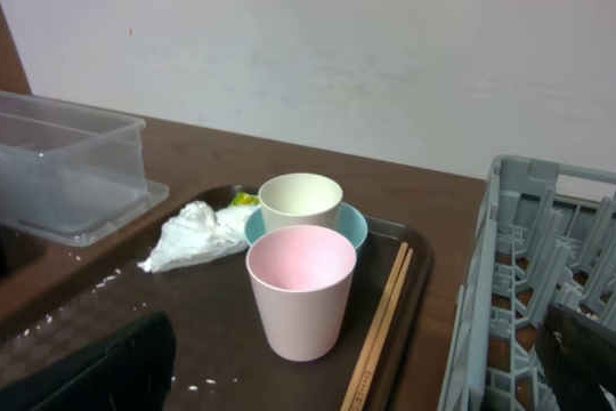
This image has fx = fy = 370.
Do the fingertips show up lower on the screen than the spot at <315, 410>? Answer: no
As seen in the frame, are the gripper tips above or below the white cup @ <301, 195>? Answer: below
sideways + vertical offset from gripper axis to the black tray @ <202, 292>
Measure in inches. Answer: left by 5.4 inches / down by 5.7 inches
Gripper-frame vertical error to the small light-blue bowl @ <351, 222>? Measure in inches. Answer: down by 4.0 inches
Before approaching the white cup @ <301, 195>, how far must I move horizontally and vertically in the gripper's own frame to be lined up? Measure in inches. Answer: left by 1.9 inches / down by 2.8 inches
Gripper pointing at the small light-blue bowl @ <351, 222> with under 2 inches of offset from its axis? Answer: no
